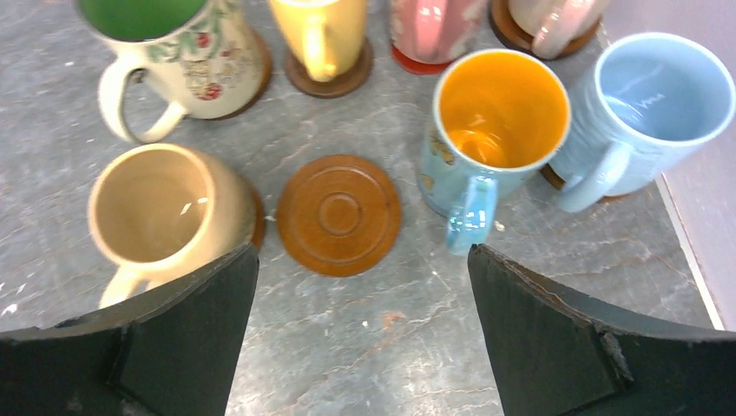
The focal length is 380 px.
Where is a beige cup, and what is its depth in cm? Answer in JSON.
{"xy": [161, 204], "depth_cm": 30.1}
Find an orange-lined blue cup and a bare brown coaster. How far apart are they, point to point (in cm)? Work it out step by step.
Orange-lined blue cup: at (499, 120), depth ≈ 30.9 cm
Bare brown coaster: at (339, 216), depth ≈ 33.0 cm
Gap across the image ≈ 15.5 cm
Depth gap = 33.0 - 30.9 = 2.1 cm
Straight-line distance = √(gap across the image² + depth gap²) = √(15.5² + 2.1²) = 15.6 cm
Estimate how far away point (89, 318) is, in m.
0.078
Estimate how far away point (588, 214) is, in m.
0.329
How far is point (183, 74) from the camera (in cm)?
28.6
